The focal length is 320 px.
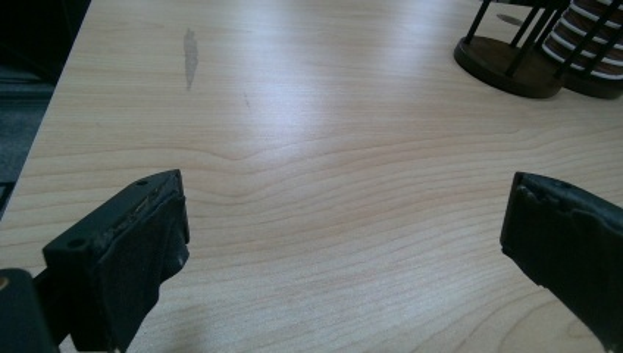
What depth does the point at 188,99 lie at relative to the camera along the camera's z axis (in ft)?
0.647

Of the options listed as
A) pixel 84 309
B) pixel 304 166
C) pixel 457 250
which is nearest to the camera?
pixel 84 309

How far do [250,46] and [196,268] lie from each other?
0.658 feet

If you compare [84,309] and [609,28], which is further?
[609,28]

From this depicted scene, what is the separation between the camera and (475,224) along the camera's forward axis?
0.552 ft

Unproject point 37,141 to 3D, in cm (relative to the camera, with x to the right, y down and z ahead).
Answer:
(-13.2, -1.7, 15.2)

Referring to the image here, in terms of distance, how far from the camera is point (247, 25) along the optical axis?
0.951ft

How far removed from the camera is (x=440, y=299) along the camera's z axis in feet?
0.437

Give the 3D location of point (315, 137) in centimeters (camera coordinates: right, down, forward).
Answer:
(0.2, -2.4, 19.5)

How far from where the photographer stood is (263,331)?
0.367 ft

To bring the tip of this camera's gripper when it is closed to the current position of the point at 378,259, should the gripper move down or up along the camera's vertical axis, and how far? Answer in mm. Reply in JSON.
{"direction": "down", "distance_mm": 29}

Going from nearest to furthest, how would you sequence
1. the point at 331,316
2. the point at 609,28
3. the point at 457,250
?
the point at 331,316 → the point at 457,250 → the point at 609,28

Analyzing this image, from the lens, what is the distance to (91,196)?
0.449ft

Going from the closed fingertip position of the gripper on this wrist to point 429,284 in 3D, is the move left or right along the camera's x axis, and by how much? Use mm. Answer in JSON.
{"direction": "right", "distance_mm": 42}

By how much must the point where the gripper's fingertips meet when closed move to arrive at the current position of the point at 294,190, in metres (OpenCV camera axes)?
(-0.018, -0.001, 0.047)

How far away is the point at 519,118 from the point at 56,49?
134.3 cm

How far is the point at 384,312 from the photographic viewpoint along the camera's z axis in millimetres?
125

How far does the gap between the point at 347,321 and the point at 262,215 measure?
0.058 m

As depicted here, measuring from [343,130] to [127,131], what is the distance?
124 mm

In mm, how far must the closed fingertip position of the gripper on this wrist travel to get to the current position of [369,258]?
43

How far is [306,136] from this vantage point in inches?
7.63

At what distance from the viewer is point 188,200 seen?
14.5 centimetres

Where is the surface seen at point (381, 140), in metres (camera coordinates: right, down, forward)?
(0.045, -0.023, 0.205)

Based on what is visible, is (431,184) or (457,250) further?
(431,184)

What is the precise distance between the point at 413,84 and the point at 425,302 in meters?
0.194

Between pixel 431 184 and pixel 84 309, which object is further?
pixel 431 184

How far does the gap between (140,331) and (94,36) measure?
0.221 metres
